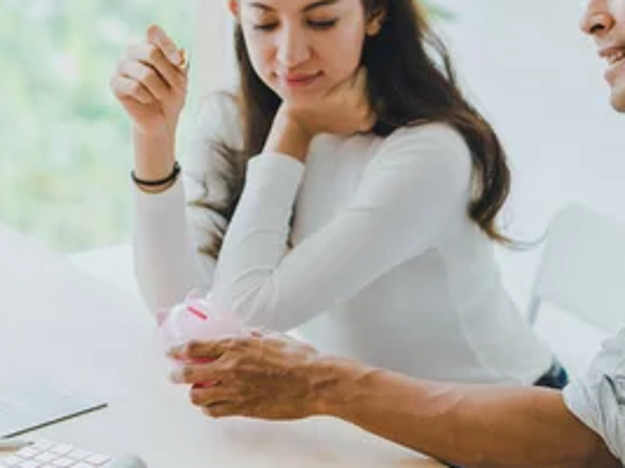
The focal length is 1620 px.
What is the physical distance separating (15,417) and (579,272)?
3.37ft

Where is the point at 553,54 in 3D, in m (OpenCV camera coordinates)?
(0.50, -0.37, 3.35)

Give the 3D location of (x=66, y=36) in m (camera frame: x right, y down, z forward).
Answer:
(-0.60, -0.48, 3.97)

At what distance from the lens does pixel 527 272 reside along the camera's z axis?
365 centimetres

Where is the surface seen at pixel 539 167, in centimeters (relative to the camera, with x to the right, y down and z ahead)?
(48, -14, 345)

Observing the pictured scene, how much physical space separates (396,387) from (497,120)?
1994mm

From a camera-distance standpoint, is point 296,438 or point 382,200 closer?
point 296,438

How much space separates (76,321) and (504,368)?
564mm

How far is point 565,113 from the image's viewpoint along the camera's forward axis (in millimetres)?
3348

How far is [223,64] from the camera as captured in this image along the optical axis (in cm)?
417

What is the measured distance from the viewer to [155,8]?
4.08 m

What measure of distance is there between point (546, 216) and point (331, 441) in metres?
1.91

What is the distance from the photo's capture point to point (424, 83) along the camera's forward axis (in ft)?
7.05

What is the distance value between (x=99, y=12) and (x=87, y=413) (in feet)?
7.92

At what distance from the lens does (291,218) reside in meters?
2.18

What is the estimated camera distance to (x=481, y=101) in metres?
3.61

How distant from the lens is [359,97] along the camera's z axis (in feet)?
7.05

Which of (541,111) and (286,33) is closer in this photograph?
(286,33)

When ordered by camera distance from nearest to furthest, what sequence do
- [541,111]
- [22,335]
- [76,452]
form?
[76,452], [22,335], [541,111]

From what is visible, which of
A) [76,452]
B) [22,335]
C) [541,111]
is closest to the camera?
[76,452]

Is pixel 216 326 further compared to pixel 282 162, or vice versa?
pixel 282 162

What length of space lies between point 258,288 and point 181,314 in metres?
0.26

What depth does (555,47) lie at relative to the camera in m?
3.34
